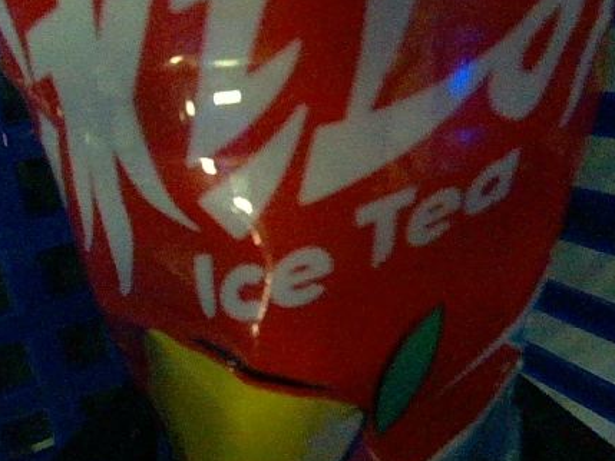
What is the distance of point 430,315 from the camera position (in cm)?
6.2

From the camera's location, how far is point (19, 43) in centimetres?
6.0

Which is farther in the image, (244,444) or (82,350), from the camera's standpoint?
(82,350)

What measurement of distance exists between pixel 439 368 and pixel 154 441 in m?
0.040

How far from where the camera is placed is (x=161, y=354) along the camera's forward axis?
64 millimetres

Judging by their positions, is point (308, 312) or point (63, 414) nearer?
point (308, 312)

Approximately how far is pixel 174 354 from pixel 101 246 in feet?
0.049

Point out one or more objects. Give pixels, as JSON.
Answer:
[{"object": "label", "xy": [101, 69]}]

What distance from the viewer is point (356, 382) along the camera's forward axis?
0.061 metres

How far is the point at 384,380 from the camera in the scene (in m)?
0.062

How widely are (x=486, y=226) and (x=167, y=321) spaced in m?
0.036

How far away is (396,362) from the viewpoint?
0.204ft

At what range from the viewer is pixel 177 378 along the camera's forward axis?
0.210ft

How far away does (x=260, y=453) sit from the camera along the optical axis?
0.206ft

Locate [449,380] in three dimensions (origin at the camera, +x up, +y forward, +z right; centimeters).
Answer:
(-1.7, 6.6, 1.6)

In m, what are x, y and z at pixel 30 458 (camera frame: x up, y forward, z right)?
(-0.040, 0.097, -0.049)

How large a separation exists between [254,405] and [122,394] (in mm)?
28
